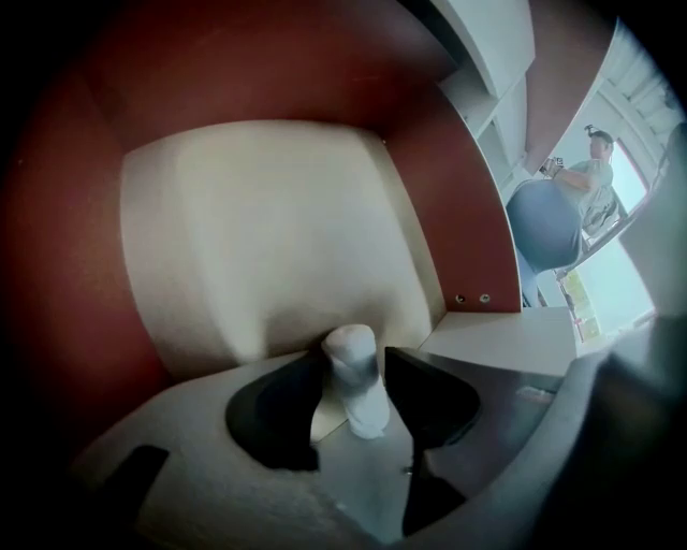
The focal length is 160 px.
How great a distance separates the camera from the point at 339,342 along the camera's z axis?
0.11 metres

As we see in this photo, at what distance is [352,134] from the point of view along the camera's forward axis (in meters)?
0.14

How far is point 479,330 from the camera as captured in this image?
0.15 metres

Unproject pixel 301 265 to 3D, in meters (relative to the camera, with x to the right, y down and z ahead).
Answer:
(-0.031, -0.006, 0.107)

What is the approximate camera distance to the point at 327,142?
0.13 meters

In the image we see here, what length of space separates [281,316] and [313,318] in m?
0.02

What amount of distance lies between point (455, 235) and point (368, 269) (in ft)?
0.39

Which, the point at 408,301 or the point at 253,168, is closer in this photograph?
the point at 253,168

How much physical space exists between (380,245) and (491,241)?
123mm

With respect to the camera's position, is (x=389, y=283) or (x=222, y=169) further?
(x=389, y=283)

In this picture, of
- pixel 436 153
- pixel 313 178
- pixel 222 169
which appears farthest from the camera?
pixel 436 153

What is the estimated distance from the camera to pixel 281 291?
99 millimetres

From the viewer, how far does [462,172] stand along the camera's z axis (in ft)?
0.43

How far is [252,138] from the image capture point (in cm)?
9.2

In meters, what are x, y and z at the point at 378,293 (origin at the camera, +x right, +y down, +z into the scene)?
(0.028, 0.017, 0.142)

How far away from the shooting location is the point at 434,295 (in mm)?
192

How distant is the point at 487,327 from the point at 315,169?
0.784 ft

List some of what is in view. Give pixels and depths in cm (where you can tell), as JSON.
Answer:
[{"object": "person", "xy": [589, 179]}, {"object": "desk drawer", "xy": [258, 226], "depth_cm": 9.4}, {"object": "blue chair", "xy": [541, 228]}, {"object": "small white cylinder", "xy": [355, 379], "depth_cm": 10.3}]
